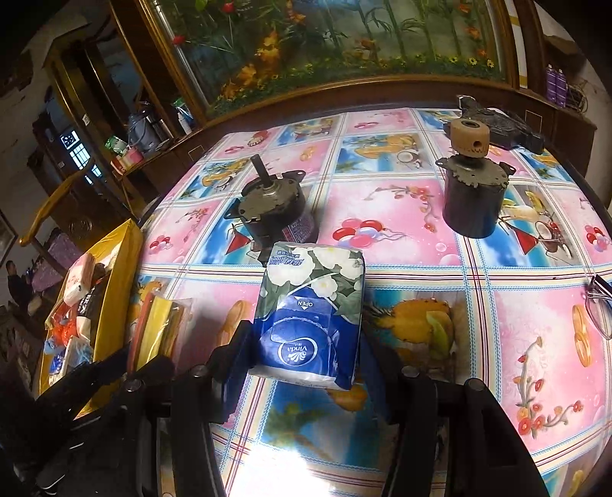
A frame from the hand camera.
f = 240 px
Width-wise, the blue tissue pack at (306, 321) comes in at 5.2cm.
The blue tissue pack at (306, 321) lies at roughly 10.8cm from the camera.
